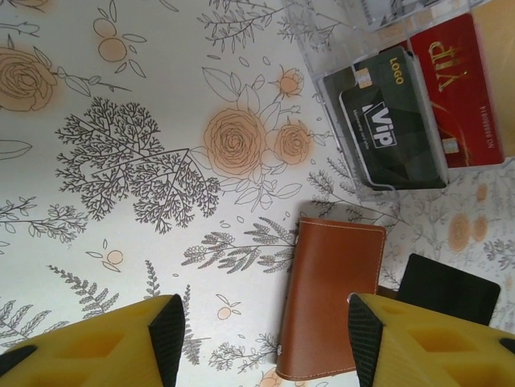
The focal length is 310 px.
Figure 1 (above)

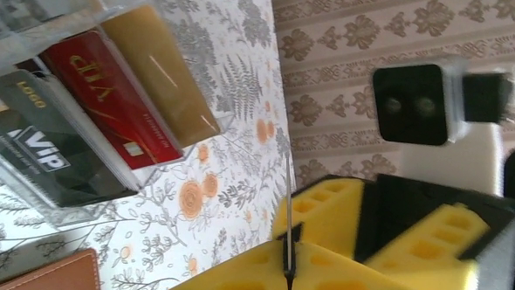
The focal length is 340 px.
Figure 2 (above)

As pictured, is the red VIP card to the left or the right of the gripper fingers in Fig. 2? left
